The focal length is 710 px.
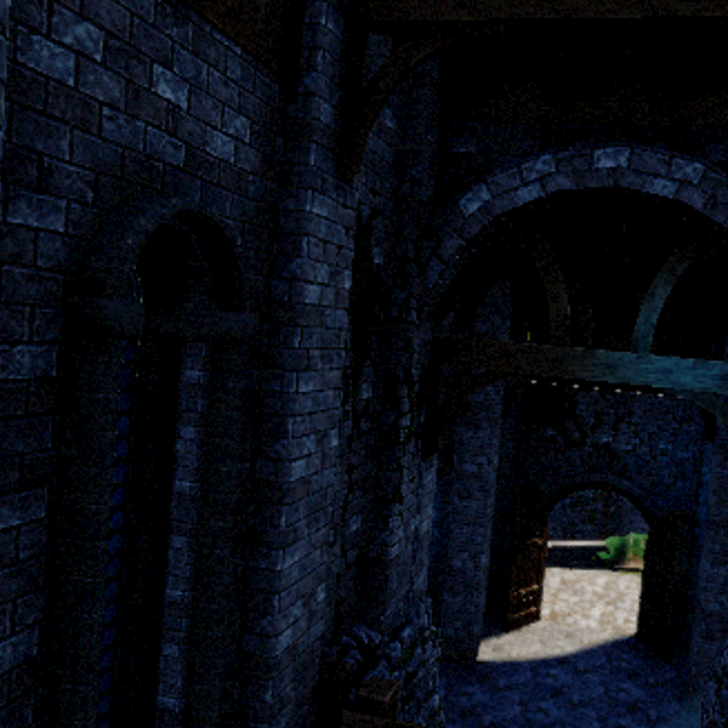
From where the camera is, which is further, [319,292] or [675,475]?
[675,475]

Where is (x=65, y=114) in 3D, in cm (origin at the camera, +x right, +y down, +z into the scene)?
(-149, -128, 392)

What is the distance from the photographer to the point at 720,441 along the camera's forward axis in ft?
42.6

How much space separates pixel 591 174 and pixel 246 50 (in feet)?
14.4

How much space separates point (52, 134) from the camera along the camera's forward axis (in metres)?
3.86

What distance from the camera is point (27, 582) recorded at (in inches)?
157

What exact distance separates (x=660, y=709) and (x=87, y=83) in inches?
571

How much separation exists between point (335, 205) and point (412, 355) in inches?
116

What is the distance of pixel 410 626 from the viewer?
9471mm

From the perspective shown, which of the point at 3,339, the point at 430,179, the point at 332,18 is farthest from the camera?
the point at 430,179

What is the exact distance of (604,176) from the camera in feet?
26.0

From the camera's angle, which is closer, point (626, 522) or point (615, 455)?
point (615, 455)

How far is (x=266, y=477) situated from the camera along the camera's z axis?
20.0ft

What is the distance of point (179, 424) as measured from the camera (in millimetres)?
5277

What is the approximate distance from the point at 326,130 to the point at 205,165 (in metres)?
1.37

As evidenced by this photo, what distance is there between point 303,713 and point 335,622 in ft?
4.52

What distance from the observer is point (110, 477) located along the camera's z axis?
4073mm

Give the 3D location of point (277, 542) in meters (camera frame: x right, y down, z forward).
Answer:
(-0.68, 1.48, 6.06)

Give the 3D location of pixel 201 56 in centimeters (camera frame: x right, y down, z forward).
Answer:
(-103, -202, 489)

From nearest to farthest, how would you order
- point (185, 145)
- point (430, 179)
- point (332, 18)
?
point (185, 145)
point (332, 18)
point (430, 179)

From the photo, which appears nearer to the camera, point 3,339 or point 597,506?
point 3,339

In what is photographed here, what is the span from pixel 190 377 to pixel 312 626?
293cm

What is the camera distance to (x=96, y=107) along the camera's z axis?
4.11 metres
